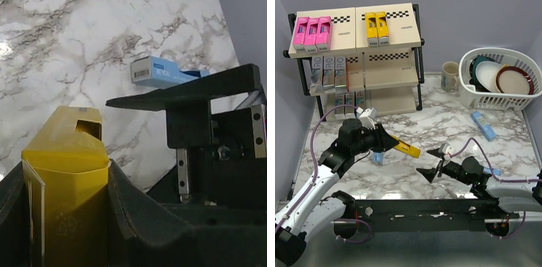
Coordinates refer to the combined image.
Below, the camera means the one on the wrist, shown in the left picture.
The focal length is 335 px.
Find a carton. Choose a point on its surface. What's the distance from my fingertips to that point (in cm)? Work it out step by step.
Where the fingertips would meet: pixel (71, 163), depth: about 14.9 cm
Carton: pixel (67, 143), depth: about 12.8 cm
Ahead = object depth - fingertip depth = 12.8 - 14.9 = -2.1 cm
Right of the fingertips: about -0.1 cm
Down from the fingertips: about -1.0 cm
Distance = sqrt(ahead^2 + right^2 + down^2) = sqrt((-2.1)^2 + (-0.1)^2 + (-1.0)^2) = 2.3 cm
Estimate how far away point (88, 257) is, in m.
0.112
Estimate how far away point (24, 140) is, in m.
0.364
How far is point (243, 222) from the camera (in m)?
0.251
